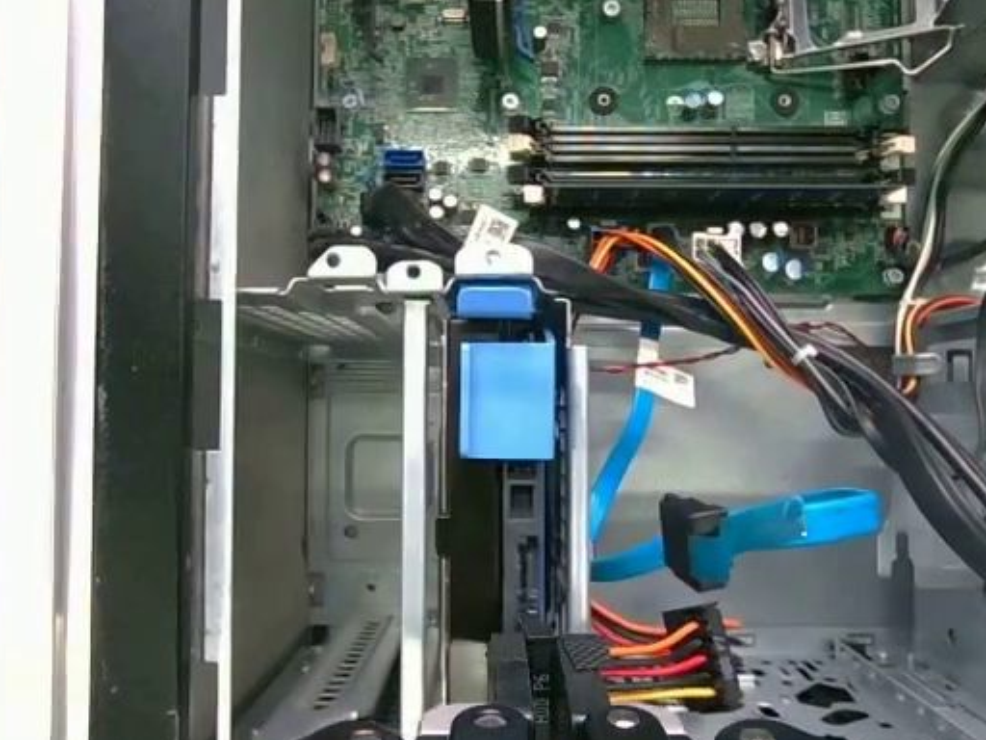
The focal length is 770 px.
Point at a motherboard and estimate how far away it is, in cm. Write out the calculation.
Pixel: (557, 66)
Endpoints: (318, 101), (902, 101)
Span in pixels = 902 − 318 = 584 px
True span ≈ 24.1 cm
Distance = focal length × true span / span in pixels = 770 × 24.1 / 584 = 31.8 cm
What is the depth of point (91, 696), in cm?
15.3
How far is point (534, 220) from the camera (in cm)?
31.4
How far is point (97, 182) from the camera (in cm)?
15.6
